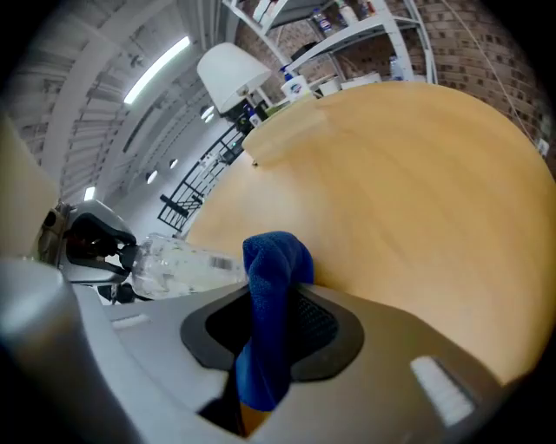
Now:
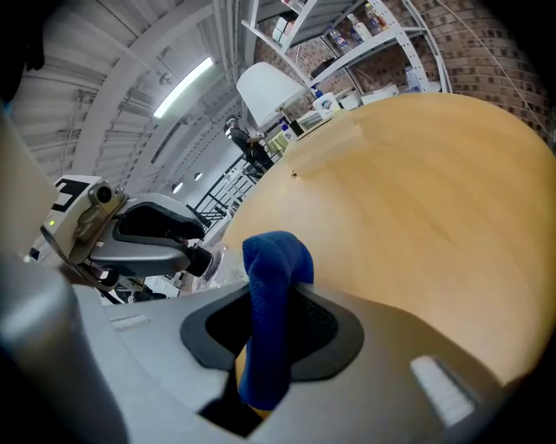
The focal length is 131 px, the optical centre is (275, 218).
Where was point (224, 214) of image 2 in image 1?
[201, 203]
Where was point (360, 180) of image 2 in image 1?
[313, 173]
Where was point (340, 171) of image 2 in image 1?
[297, 162]
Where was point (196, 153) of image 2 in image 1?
[171, 139]
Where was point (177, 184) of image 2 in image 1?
[151, 172]
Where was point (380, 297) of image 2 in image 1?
hidden
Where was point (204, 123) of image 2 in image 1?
[179, 106]
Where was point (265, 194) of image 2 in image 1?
[228, 185]
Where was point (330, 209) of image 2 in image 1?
[277, 205]
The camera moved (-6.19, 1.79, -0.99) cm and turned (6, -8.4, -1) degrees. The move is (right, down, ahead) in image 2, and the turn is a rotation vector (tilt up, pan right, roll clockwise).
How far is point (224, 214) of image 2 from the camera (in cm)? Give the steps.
Match in image 1: (201, 203)
Lens distortion: too large to triangulate
Depth ≈ 378.4 cm
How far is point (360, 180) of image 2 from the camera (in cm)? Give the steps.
Match in image 1: (313, 173)
Lens distortion: too large to triangulate
Depth ≈ 20.8 cm
